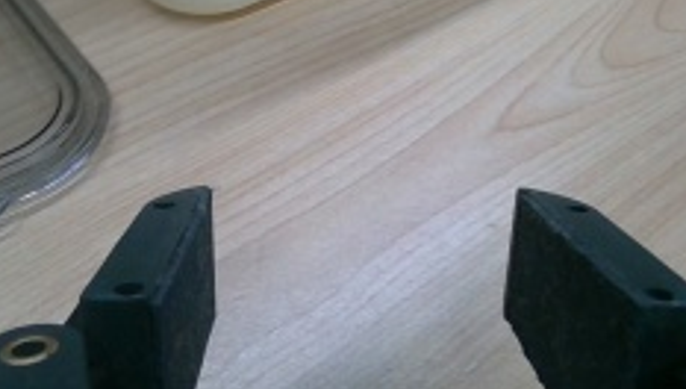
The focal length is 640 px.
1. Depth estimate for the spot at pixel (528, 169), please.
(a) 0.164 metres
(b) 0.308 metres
a
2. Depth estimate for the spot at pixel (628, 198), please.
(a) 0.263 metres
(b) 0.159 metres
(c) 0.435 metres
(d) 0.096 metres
b
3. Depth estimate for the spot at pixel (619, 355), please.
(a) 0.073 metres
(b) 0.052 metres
a
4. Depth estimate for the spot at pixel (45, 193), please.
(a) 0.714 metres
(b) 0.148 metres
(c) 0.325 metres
b
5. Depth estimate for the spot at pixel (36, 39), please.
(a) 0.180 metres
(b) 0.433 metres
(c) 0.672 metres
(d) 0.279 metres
a
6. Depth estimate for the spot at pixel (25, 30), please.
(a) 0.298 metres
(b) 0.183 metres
b
